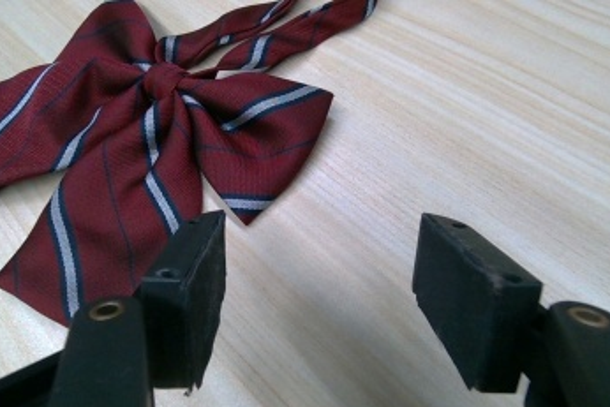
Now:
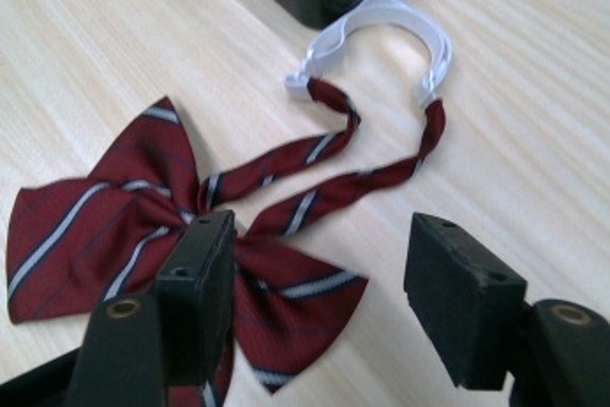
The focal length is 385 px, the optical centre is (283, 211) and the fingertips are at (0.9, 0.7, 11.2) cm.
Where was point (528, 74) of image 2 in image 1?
out of view
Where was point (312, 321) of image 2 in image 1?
[280, 140]
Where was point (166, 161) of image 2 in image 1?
[122, 27]
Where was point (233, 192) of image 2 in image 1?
[192, 53]
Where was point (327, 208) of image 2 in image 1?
[285, 50]
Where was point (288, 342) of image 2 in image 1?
[258, 167]
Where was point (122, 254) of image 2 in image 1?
[83, 117]
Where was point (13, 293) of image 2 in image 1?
out of view
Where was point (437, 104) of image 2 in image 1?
out of view
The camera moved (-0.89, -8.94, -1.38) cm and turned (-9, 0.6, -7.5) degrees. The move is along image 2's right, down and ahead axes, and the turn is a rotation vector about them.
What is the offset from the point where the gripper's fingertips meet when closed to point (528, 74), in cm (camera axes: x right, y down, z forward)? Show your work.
Same point in image 1: out of view, so can't triangulate
Depth by eye ≈ 17.5 cm
Right of the camera ≈ 11.3 cm
Down from the camera ≈ -6.3 cm
From the fingertips = (right, down, depth) - fingertips = (11.3, -6.3, 17.5) - (0.9, 0.7, 11.2) = (10.4, -7.0, 6.3) cm
If I closed now, would that point be between the fingertips? no
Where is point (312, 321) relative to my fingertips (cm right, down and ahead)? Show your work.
Same point in image 1: (280, 140)
Lens distortion: small
Corrected for the turn = (280, 140) rotated by (9, -0.6, 7.5) degrees = (290, 75)
Shift in y = 75 - 321 = -246 px
Pixels from centre = 75 - 211 = -136 px
Depth = (focal length * move down - pixels from centre * move ahead) / shift = (385 * (-8.94) - (-136) * (-1.38)) / (-246) = (-3441.9 - 187.68) / (-246) = -3629.58 / (-246) = 14.8 cm
Right of the camera = (x - centre x) * depth / focal length = (312 - 283) * 14.8 / 385 = 1.1 cm
Down from the camera = (y - centre y) * depth / focal length = (321 - 211) * 14.8 / 385 = 4.2 cm
From the fingertips = (right, down, depth) - fingertips = (1.1, 4.2, 14.8) - (0.9, 0.7, 11.2) = (0.2, 3.5, 3.6) cm
If I closed now, would that point be between the fingertips? no
